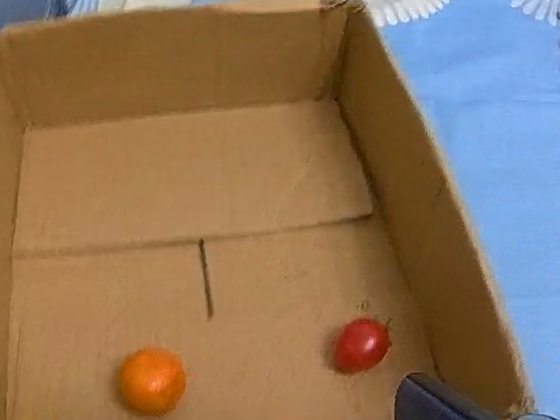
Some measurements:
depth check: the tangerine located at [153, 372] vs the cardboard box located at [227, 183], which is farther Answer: The cardboard box
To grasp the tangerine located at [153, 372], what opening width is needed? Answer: 3.9 centimetres
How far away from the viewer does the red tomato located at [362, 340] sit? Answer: 36.8 centimetres
